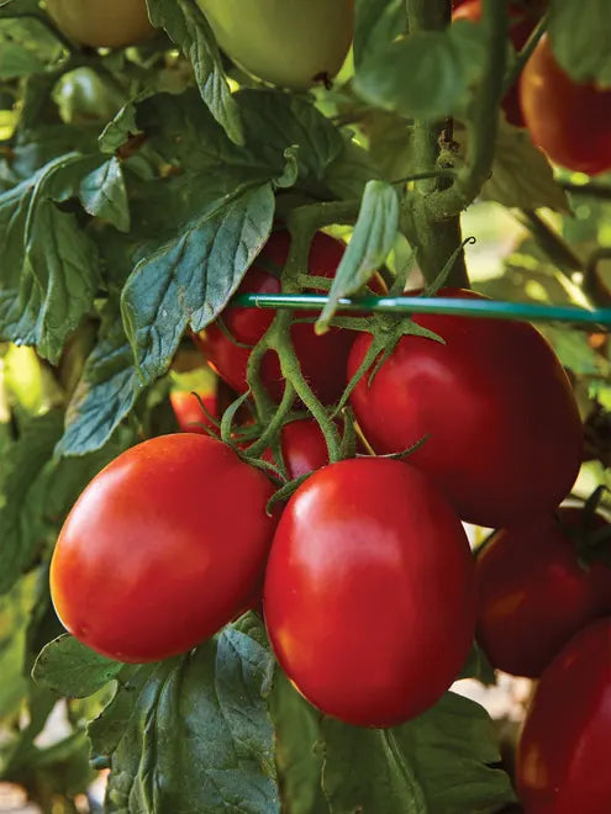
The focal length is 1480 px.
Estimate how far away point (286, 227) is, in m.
0.479
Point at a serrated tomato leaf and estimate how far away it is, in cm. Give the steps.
Location: (193, 278)
Opposite edges: (133, 347), (269, 184)
Apparent span = √((269 − 133)² + (347 − 184)²) = 212 px
Real span ≈ 6.6 cm
Depth = focal length × real span ÷ apparent span = 1480 × 6.6 ÷ 212 = 46.1 cm
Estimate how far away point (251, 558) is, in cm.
42.3
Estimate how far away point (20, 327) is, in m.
0.506
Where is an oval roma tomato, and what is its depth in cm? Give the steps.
Location: (369, 591)
Opposite edges: (364, 460), (377, 724)
Apparent span = √((377 − 364)² + (724 − 460)²) = 264 px
Real span ≈ 7.1 cm
Depth = focal length × real span ÷ apparent span = 1480 × 7.1 ÷ 264 = 39.8 cm
